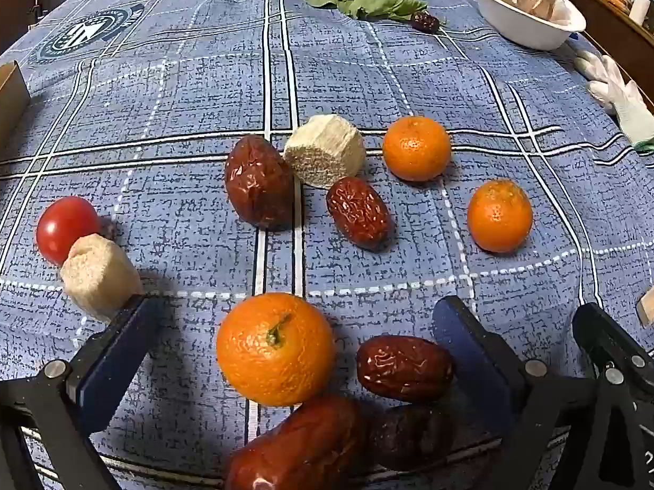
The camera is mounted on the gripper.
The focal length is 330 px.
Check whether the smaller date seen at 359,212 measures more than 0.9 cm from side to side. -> Yep
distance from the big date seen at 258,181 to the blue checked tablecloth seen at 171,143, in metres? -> Somewhere around 0.075 m.
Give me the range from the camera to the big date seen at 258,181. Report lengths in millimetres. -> I'd estimate 120 mm.
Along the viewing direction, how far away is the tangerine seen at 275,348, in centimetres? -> It's roughly 8.0 cm from the lens.
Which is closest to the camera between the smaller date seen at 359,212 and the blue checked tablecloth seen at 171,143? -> Should be the smaller date.
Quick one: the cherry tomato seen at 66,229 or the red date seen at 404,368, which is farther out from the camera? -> That would be the cherry tomato.
